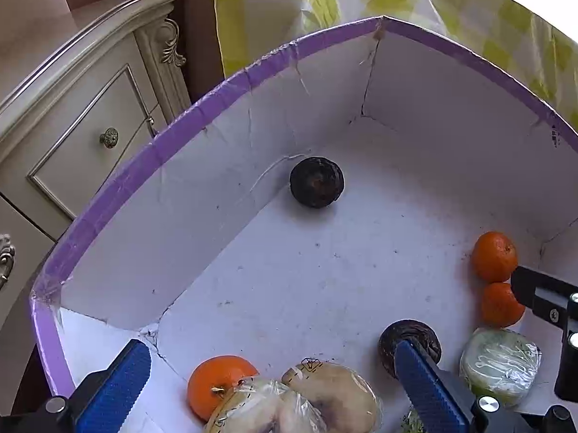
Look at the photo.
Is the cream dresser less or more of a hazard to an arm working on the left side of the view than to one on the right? More
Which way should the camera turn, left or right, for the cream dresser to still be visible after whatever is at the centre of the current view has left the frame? Left
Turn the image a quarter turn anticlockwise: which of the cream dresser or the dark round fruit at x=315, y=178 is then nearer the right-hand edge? The dark round fruit
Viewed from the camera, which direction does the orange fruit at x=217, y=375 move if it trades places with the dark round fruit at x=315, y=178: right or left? Right
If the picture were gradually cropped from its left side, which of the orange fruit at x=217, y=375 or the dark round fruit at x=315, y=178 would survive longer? The dark round fruit
